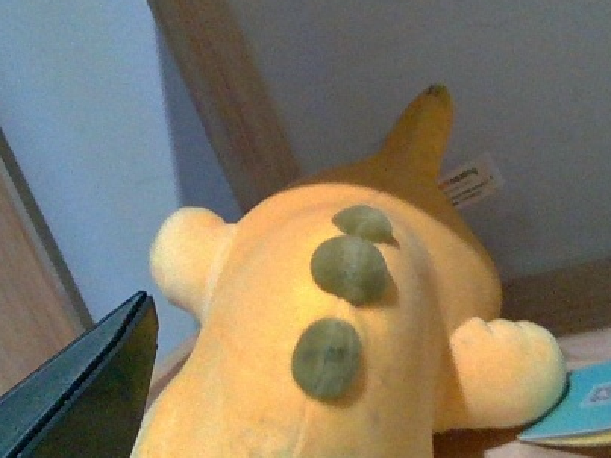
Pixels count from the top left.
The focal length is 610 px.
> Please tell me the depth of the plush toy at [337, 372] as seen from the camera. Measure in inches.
About 6.6 inches
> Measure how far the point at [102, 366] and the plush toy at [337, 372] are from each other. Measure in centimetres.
About 9.1 centimetres
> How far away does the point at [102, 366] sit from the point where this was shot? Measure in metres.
About 0.085 metres
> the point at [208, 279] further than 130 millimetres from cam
Yes
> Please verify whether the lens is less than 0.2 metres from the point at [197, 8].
No
